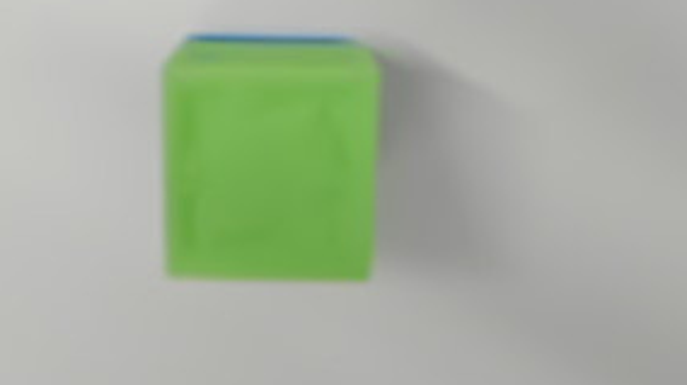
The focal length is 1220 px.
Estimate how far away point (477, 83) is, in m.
0.405
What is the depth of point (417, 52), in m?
0.402
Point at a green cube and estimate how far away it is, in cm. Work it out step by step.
Location: (272, 117)
Endpoints: (166, 156), (374, 160)
Size in pixels = sqrt((374 - 166)**2 + (160 - 156)**2) = 208 px
Physical size ~ 5.2 cm
Distance from the camera = focal length * physical size / size in pixels = 1220 * 5.2 / 208 = 30.5 cm
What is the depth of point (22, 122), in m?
0.408
